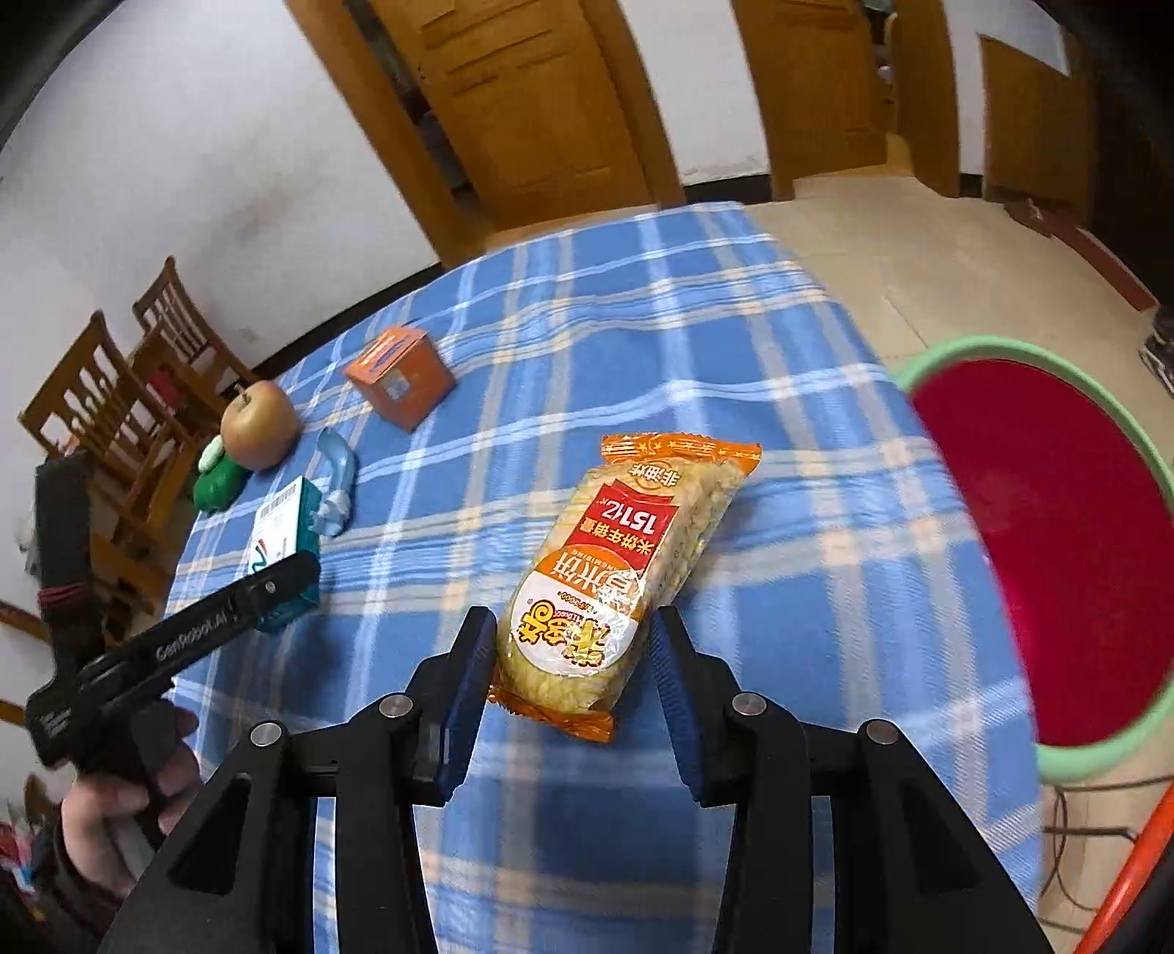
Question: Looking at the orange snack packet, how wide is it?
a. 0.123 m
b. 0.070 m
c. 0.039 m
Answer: c

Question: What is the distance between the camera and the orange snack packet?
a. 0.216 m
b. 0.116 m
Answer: b

